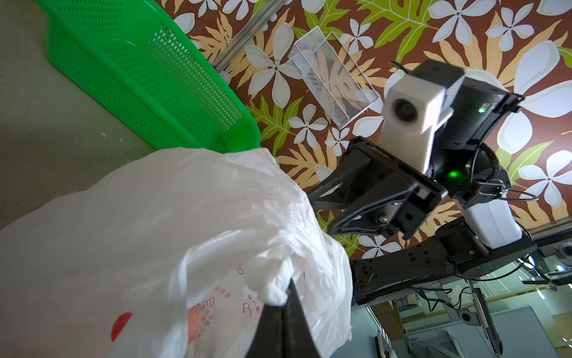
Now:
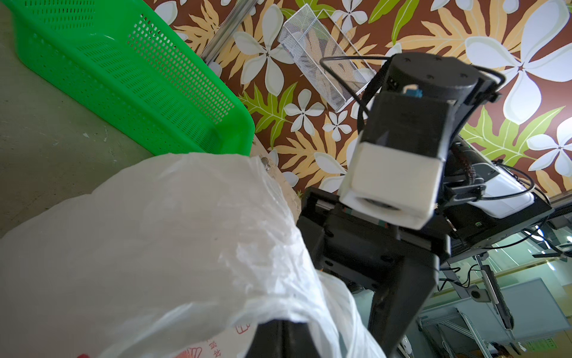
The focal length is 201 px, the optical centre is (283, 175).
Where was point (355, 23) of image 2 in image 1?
[361, 47]
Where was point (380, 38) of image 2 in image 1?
[384, 63]
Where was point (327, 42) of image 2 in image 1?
[334, 62]
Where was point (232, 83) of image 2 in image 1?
[240, 92]
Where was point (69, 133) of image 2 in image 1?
[89, 132]
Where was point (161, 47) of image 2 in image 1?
[178, 55]
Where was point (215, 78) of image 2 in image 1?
[225, 85]
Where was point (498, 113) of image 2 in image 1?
[493, 142]
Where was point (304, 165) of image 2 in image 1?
[304, 176]
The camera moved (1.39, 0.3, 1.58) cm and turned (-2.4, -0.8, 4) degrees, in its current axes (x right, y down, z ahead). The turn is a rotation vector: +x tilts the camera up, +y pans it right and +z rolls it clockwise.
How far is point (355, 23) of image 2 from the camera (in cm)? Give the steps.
Match in image 1: (361, 47)
Lens distortion: small, but non-square pixels can throw off triangulation
Depth: about 61.0 cm
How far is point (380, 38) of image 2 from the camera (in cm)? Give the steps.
Match in image 1: (384, 63)
Lens distortion: small, but non-square pixels can throw off triangulation
Depth: about 59.9 cm
